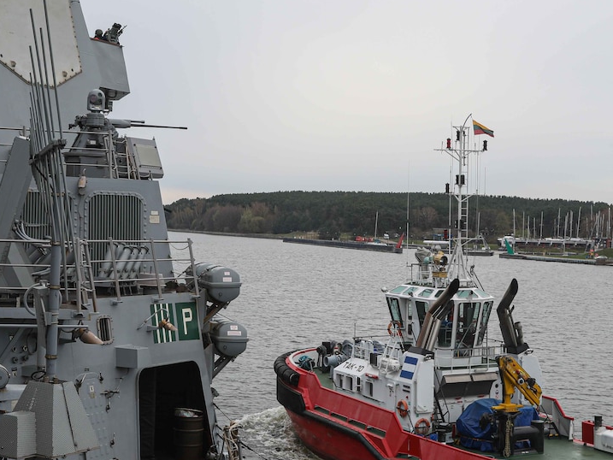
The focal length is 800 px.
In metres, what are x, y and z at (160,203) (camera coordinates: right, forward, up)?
(-2.47, 13.36, 0.44)

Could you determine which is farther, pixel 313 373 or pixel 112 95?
pixel 313 373

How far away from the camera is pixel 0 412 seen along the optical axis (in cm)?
824

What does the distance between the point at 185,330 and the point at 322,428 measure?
29.1 feet

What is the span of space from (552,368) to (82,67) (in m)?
20.6

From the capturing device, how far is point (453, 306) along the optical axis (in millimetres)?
18039

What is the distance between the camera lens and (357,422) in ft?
59.8

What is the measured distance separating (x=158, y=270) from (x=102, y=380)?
2.11 meters

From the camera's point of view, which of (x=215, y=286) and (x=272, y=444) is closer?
(x=215, y=286)

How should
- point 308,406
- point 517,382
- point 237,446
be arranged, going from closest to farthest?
point 237,446, point 517,382, point 308,406

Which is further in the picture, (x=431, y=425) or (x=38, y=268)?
(x=431, y=425)

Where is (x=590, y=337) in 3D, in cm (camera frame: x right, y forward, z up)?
(1264, 3607, -479)

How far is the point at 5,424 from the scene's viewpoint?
19.9 ft

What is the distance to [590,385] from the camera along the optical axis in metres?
26.8

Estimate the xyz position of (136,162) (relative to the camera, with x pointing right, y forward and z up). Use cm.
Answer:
(-296, 1372, 116)

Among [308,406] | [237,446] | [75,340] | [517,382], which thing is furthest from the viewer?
[308,406]

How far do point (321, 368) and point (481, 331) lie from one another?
5.13 meters

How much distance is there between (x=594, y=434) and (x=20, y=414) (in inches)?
525

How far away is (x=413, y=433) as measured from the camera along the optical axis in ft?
54.3

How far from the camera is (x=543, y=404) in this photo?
57.2 feet

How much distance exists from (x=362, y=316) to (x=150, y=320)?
99.9 feet

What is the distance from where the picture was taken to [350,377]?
1872 cm

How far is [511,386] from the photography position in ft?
52.6
